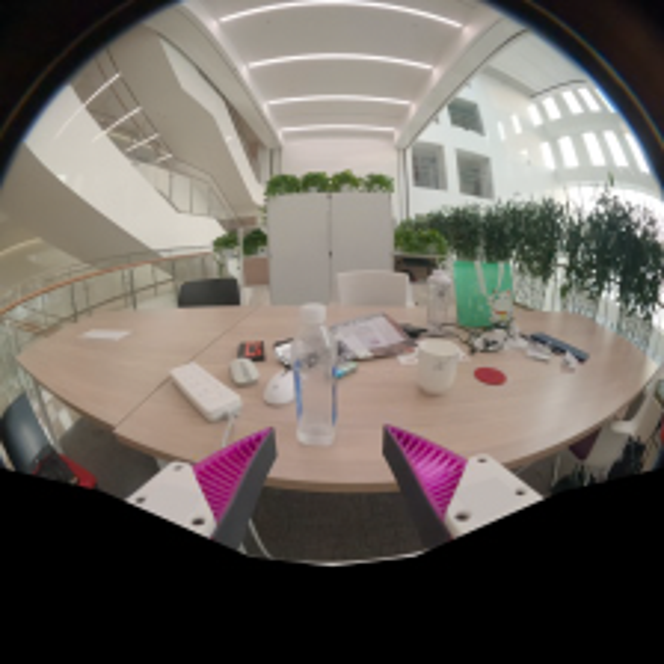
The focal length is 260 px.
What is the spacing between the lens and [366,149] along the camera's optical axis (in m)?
6.35

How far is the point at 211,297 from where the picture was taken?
1635 millimetres

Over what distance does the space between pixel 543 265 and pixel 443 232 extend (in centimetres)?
246.2

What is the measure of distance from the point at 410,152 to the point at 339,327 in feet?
24.77

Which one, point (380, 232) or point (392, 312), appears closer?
point (392, 312)

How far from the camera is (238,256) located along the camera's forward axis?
3.30 metres

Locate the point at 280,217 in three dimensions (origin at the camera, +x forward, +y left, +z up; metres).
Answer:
(3.012, 0.676, 1.424)

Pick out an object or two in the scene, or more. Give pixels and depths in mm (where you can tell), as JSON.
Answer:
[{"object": "clear plastic water bottle", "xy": [315, 380]}, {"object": "white cup", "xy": [440, 366], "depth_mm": 473}]

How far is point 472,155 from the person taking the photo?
16.597ft

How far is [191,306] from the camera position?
1.61m

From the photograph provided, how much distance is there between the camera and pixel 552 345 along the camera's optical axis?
672 millimetres

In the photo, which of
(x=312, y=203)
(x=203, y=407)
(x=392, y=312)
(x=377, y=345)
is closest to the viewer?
(x=203, y=407)

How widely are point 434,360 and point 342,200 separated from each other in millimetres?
2984

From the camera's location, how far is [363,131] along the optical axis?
6.12 m

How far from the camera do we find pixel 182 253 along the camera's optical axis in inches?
153.71

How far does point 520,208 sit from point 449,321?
2.88 m

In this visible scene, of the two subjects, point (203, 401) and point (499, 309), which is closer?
point (203, 401)

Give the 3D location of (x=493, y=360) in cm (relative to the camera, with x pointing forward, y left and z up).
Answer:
(63.5, -45.7, -8.5)
